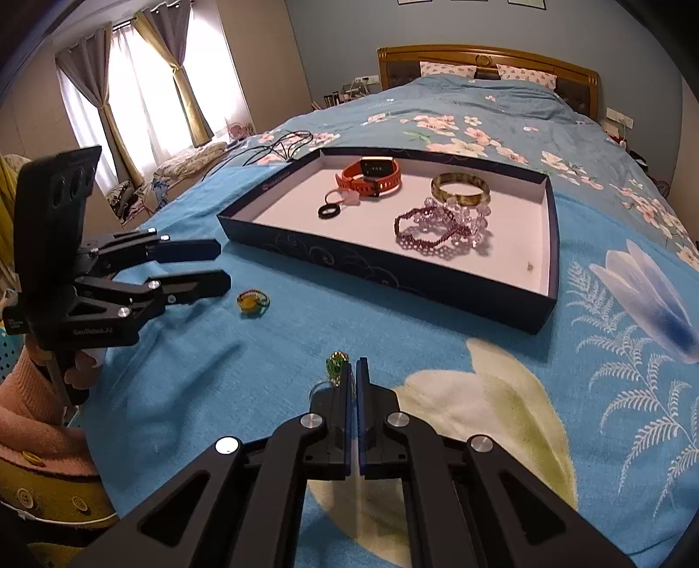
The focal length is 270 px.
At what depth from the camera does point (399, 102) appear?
878mm

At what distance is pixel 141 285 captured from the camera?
11.8cm

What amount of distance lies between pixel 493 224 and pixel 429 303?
0.108 m

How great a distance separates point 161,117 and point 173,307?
2.578 m

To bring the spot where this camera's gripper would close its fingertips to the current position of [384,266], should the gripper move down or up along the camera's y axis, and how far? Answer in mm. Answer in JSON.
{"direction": "up", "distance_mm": 59}

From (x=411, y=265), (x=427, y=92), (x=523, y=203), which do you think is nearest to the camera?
(x=411, y=265)

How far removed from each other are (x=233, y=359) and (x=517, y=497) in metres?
0.169

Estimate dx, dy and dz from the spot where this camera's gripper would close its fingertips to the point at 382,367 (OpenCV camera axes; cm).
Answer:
(1.6, -0.1, 1.3)

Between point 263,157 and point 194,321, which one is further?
point 263,157

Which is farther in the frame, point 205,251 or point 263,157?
point 263,157

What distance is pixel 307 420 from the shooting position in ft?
0.250

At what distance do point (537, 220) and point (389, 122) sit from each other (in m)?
0.572

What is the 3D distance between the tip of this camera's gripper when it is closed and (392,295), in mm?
66

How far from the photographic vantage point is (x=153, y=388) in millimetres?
157

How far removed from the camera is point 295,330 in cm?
17.1

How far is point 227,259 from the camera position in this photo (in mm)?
244

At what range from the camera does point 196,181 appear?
1764 mm

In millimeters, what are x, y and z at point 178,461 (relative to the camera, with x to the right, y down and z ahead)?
(-106, 97, 118)

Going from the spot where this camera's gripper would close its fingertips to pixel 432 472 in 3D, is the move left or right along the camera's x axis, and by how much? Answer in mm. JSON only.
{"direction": "right", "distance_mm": 19}

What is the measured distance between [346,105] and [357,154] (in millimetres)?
1254

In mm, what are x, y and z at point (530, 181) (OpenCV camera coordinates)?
(187, -126, 213)

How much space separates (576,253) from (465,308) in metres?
0.128

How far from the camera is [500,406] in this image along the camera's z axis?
0.112 m

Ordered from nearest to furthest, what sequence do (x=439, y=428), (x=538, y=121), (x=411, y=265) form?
(x=439, y=428) < (x=411, y=265) < (x=538, y=121)

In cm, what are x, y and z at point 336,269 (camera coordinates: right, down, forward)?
(-1.1, -2.5, 20.0)

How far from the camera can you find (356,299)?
0.584 ft

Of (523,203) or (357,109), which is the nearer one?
(523,203)
